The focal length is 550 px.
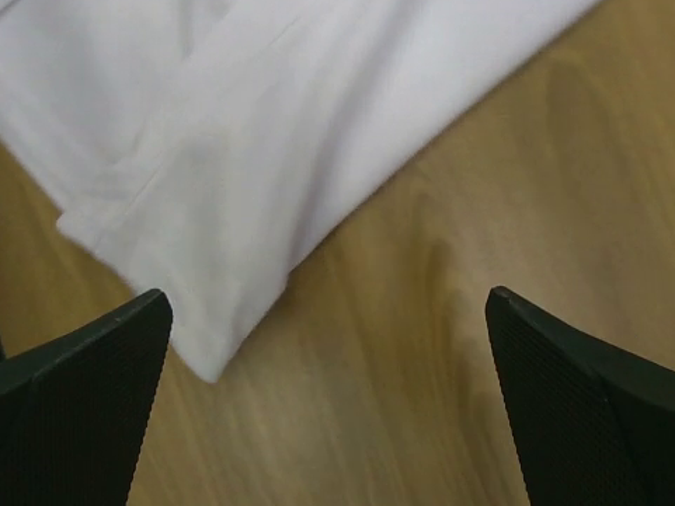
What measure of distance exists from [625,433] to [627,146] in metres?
0.171

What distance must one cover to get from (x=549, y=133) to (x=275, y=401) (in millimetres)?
155

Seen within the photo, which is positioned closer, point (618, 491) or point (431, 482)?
point (618, 491)

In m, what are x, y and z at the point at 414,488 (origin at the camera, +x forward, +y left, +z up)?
(0.228, -0.032, -0.096)

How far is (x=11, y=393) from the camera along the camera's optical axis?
0.084 meters

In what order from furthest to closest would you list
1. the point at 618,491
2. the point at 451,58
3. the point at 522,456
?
the point at 451,58 → the point at 522,456 → the point at 618,491

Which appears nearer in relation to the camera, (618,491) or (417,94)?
(618,491)

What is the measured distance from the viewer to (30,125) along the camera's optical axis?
0.230 metres

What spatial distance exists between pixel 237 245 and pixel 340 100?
72 millimetres

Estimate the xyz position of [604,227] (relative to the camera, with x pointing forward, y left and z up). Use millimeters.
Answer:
(217, -106, 10)

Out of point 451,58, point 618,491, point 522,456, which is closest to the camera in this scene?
point 618,491

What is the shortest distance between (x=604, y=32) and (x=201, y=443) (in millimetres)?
234

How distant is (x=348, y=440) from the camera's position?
0.750 feet

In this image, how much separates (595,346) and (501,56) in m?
0.150

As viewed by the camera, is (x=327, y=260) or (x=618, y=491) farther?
(x=327, y=260)

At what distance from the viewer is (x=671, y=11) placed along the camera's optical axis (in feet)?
0.689

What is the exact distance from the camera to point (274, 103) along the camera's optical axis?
223 millimetres

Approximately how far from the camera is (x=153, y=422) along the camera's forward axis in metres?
0.234

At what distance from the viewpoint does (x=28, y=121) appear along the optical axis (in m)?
0.230

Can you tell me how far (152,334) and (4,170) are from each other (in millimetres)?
144

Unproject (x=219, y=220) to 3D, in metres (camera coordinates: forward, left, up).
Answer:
(0.225, 0.048, 0.013)

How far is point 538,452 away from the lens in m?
0.113

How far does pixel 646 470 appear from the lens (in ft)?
0.235
